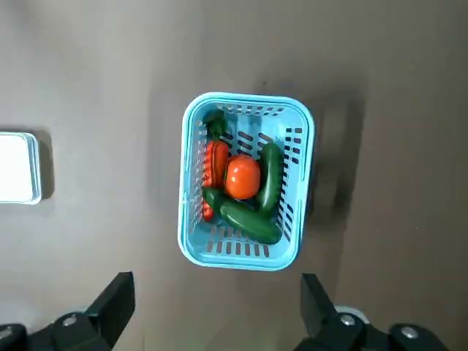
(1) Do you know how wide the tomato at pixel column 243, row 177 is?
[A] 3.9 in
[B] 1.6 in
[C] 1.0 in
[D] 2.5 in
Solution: [D]
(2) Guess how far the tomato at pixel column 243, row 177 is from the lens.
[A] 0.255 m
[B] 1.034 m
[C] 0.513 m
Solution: [C]
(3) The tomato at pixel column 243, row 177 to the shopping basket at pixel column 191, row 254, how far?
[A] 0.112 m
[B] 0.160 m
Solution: [B]
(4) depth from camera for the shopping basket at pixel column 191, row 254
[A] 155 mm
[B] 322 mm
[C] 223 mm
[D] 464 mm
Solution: [D]
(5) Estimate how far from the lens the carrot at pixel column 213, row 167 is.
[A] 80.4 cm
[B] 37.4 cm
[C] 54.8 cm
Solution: [C]
